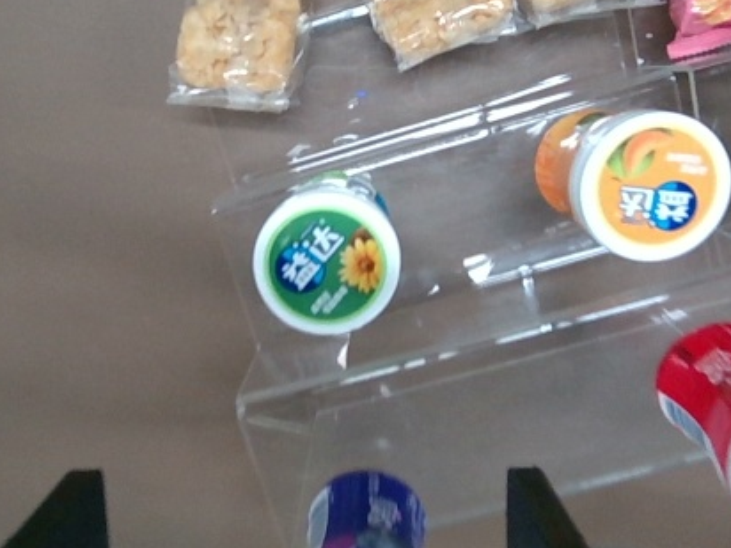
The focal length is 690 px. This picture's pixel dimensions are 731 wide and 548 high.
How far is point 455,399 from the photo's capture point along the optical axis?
44.6 cm

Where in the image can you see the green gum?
(327, 256)

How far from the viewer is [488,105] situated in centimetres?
40.3

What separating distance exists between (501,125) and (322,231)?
0.194m

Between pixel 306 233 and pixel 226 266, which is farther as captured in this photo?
pixel 226 266

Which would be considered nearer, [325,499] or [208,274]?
[325,499]

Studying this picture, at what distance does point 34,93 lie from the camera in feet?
1.338

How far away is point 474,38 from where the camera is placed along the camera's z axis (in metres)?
0.353

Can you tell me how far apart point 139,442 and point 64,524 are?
0.357 metres

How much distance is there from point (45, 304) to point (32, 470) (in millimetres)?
119

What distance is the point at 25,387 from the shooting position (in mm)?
451

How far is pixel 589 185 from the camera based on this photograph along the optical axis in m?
0.249

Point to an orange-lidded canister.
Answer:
(650, 183)

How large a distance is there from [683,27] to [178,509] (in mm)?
424

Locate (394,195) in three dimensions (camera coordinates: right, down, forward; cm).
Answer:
(1.8, -4.8, 41.7)

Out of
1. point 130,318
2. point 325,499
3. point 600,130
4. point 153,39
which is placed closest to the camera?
point 600,130

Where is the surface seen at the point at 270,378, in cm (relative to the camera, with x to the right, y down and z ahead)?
(-6.0, 6.6, 43.6)

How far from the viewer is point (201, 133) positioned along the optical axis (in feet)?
1.349

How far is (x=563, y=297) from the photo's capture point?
0.429 meters
